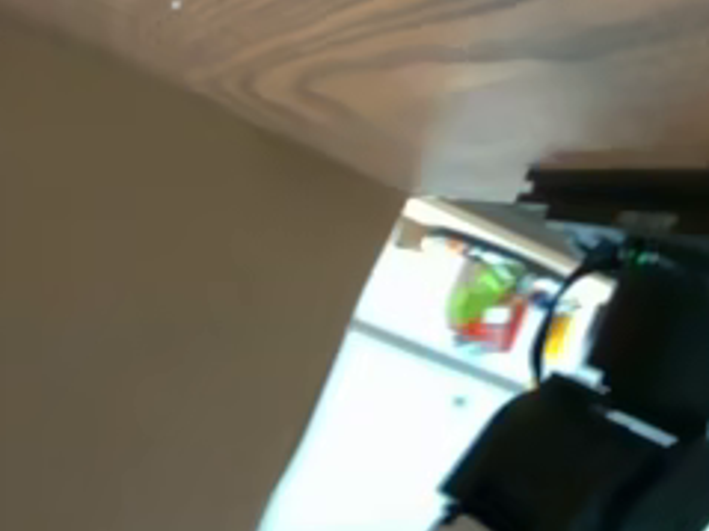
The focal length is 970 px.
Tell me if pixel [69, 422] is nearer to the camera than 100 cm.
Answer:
Yes.
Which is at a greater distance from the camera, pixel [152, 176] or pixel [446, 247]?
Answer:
Pixel [446, 247].
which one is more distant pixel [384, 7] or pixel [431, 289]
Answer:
Pixel [431, 289].
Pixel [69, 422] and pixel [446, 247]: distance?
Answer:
142.7 cm.
